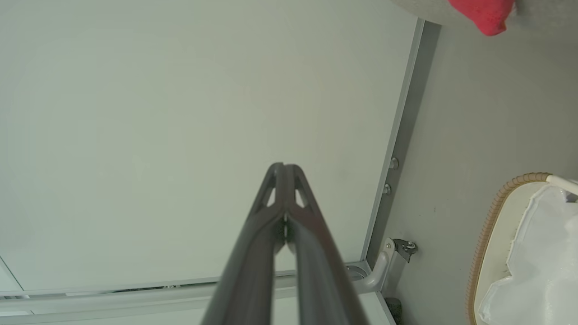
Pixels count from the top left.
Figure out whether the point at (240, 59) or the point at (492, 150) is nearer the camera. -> The point at (492, 150) is closer.
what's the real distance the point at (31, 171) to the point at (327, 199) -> Somewhere around 81.6 centimeters.
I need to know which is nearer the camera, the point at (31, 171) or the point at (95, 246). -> That's the point at (31, 171).
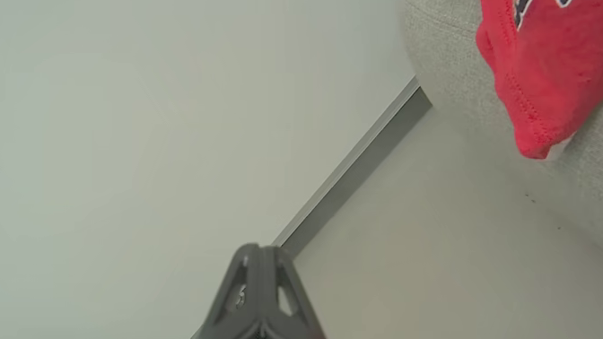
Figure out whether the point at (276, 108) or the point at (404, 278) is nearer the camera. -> The point at (404, 278) is closer.
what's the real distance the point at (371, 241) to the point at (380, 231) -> Somewhere around 2.0 centimeters.
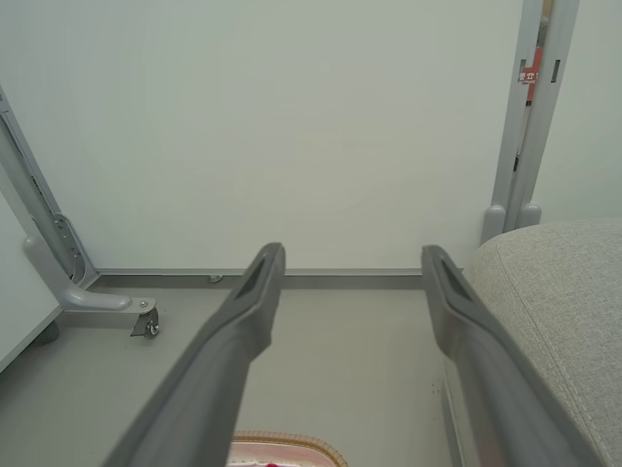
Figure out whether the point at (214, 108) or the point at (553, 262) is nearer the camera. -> The point at (553, 262) is closer.
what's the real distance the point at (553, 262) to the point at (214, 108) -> Somewhere around 61.8 centimeters.
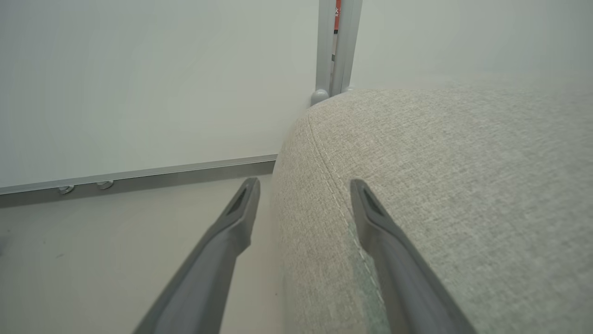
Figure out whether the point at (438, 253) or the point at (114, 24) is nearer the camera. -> The point at (438, 253) is closer.
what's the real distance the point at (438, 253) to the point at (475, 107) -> Somewhere around 12.2 centimeters.
